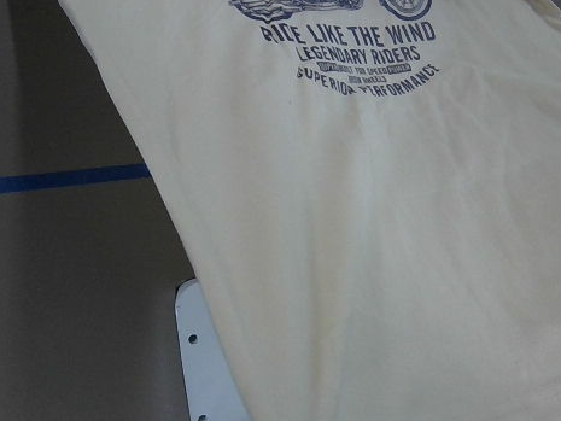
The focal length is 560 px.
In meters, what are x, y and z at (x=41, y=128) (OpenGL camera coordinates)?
(-0.154, 0.053, -0.354)

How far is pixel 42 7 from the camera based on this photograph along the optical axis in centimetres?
34.7

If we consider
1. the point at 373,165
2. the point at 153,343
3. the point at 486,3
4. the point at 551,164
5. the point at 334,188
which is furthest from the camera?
the point at 486,3

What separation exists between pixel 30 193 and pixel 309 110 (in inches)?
7.31

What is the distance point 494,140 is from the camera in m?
0.409

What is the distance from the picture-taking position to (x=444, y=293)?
1.131 ft

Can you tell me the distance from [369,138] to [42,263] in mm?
228

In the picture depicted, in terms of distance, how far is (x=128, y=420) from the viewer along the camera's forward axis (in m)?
0.385

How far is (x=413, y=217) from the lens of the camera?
360mm

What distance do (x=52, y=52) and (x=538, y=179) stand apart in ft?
1.125

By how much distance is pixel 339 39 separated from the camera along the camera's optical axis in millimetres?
393

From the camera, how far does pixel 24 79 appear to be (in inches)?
13.69

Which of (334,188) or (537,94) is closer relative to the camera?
(334,188)

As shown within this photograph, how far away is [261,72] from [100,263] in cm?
16.5

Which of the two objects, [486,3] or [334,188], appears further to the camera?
[486,3]

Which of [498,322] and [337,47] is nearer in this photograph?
[498,322]

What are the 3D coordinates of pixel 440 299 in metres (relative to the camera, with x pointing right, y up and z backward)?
(0.096, -0.053, -0.342)

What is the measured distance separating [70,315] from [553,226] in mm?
332

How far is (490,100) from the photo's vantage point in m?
0.421

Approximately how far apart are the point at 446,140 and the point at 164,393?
0.870 ft

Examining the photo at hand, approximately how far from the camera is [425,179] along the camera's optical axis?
0.377 m

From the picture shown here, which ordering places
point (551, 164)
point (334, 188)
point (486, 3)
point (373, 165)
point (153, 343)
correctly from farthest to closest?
point (486, 3), point (551, 164), point (153, 343), point (373, 165), point (334, 188)

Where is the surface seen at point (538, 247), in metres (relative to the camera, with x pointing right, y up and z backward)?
(0.172, -0.025, -0.385)
